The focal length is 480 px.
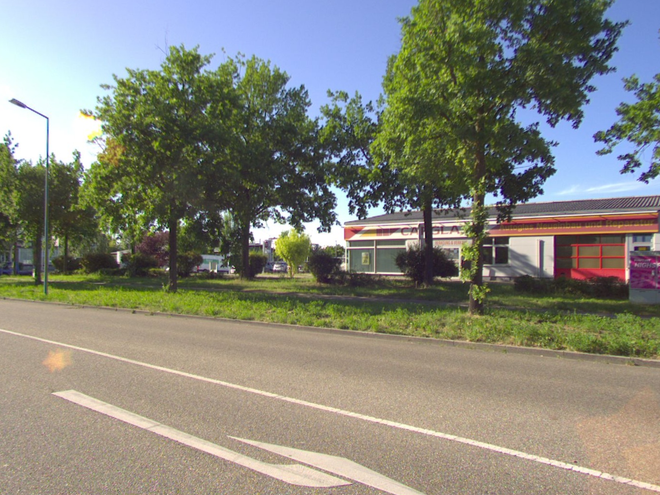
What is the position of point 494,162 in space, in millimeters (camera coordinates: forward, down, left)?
(14457, -2392, -4755)

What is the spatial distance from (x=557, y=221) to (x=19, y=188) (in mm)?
31083

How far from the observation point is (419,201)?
67.1 feet

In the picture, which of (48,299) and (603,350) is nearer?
(603,350)

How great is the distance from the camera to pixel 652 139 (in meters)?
16.9

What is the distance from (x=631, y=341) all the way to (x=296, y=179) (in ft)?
63.2

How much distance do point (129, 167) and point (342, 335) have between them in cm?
961

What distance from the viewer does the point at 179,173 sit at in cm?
1636

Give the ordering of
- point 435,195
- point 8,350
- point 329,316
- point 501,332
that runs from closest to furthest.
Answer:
1. point 8,350
2. point 501,332
3. point 329,316
4. point 435,195

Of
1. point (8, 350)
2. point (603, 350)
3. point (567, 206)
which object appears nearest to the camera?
point (8, 350)

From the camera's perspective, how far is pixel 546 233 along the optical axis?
29.6m

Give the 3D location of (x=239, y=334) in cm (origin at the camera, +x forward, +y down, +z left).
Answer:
(1130, 203, 218)

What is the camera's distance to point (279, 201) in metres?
26.5

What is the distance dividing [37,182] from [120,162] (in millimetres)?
13135

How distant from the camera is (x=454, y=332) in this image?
10.5 m

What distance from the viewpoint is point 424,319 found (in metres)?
11.5

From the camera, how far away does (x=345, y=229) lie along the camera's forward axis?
123 ft

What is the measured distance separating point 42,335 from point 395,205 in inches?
643

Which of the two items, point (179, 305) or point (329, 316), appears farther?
point (179, 305)

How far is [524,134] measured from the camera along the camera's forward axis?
11.1m

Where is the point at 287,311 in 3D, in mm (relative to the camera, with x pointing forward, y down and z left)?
(14321, 1860, 1295)

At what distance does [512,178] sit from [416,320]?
10.3 meters

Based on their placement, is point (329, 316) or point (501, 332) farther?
point (329, 316)
